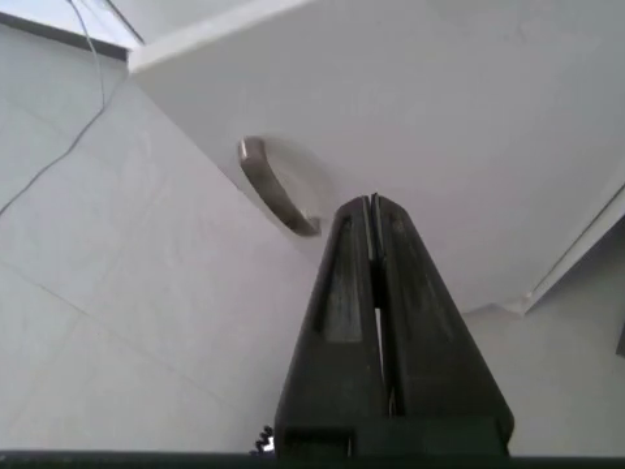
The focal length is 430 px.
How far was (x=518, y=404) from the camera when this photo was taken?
758mm

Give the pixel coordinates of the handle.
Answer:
(277, 189)

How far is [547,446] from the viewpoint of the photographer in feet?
2.38

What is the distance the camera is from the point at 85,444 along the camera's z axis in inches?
40.52

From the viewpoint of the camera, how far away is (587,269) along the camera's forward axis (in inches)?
30.93

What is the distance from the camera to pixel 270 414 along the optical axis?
0.90 m
